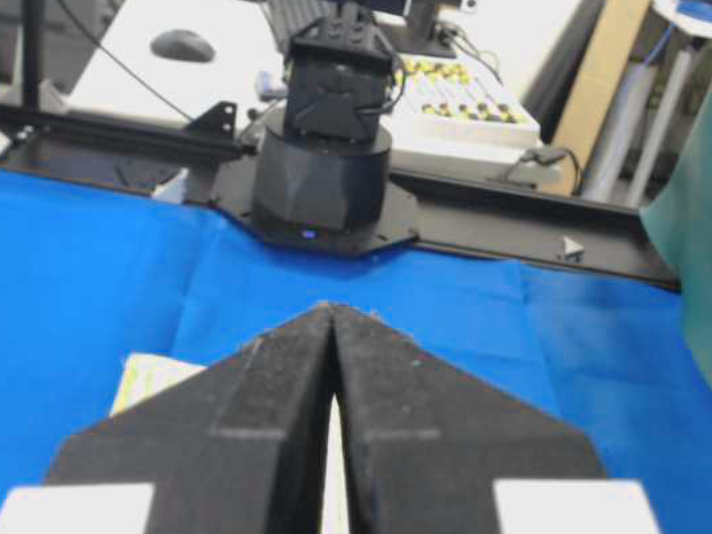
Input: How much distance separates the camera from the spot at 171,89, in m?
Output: around 1.021 meters
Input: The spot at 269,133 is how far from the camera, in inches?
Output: around 28.7 inches
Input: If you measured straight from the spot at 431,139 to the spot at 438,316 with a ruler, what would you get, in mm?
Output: around 396 millimeters
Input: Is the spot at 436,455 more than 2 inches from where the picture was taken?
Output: yep
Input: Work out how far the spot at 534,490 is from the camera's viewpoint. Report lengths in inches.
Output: around 3.0 inches
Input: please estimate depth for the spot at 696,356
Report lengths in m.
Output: around 0.709 meters
